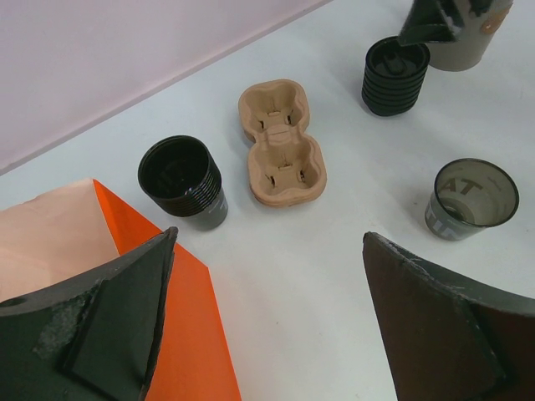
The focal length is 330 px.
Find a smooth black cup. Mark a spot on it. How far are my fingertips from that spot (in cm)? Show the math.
Where the fingertips would meet: at (266, 241), depth ≈ 14.9 cm
Smooth black cup: at (179, 175), depth ≈ 43.8 cm
Ahead = object depth − fingertip depth = 43.8 − 14.9 = 28.9 cm
Right of the fingertips ≈ -12.0 cm
Down from the fingertips ≈ -5.5 cm
Straight-line distance = √(ahead² + right² + down²) = √(28.9² + (-12.0)² + (-5.5)²) = 31.8 cm
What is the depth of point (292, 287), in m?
0.439
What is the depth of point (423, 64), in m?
0.467
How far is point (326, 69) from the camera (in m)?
0.602
